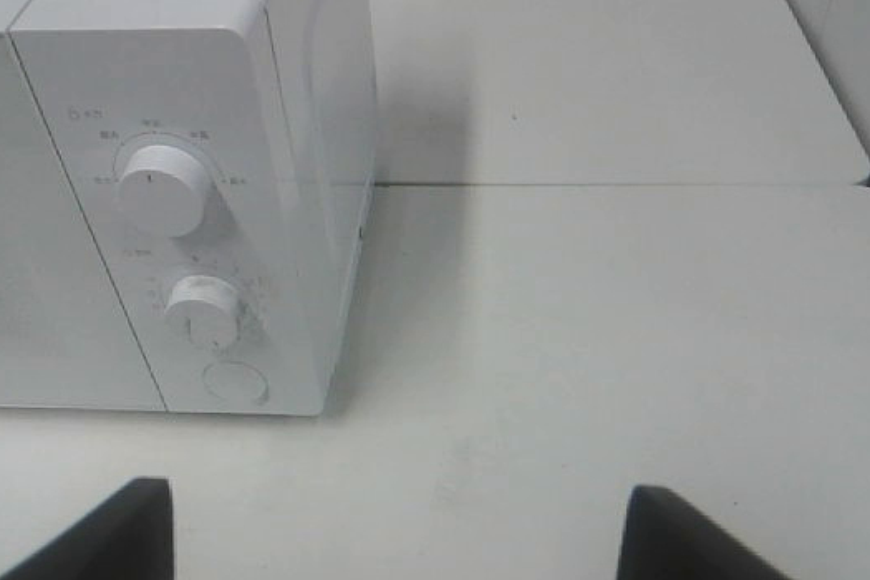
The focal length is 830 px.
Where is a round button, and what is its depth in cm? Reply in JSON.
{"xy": [164, 186], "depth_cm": 33.5}
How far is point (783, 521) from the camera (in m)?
0.41
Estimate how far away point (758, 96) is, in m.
0.66
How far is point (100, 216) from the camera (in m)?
0.37
